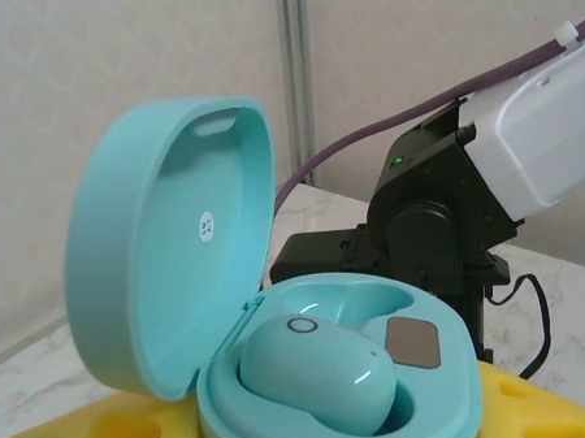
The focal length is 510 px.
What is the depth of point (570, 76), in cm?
21.2
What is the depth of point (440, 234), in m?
0.237
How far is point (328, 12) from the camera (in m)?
0.770
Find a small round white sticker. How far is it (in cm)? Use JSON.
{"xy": [207, 225], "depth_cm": 8.8}
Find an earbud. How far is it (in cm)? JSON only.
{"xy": [311, 365], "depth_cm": 6.5}
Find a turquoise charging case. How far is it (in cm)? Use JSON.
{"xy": [173, 216], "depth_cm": 7.7}
